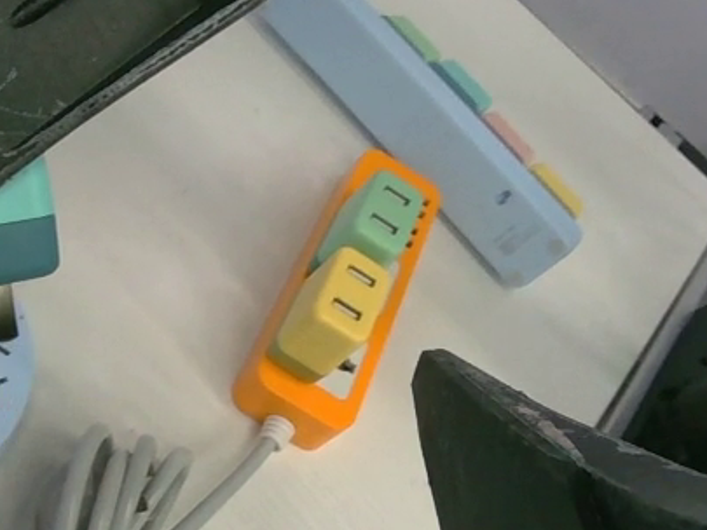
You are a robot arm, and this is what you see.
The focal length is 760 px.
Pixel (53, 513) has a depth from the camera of 25.4 cm.
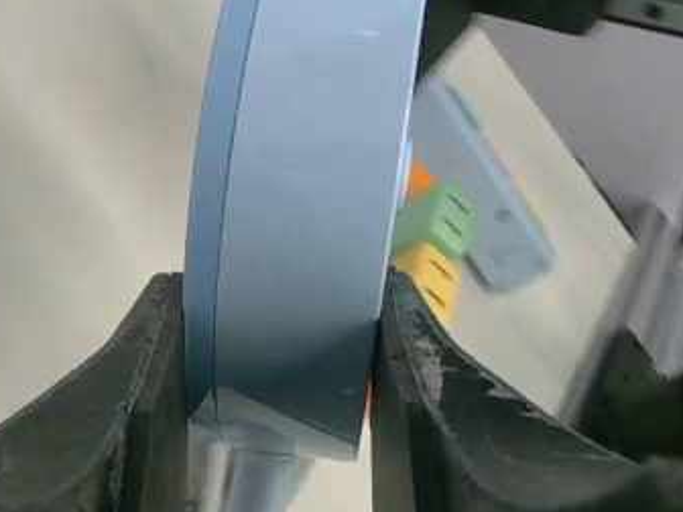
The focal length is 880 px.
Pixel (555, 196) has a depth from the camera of 70.4 cm.
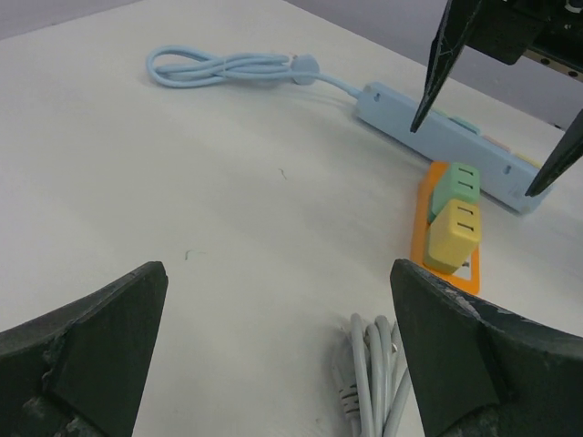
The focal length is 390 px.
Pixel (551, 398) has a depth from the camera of 6.2 cm.
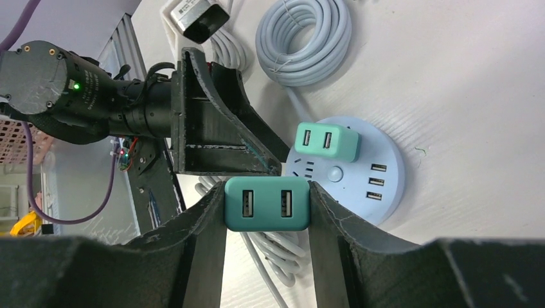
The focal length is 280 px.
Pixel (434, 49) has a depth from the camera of 24.3 cm.
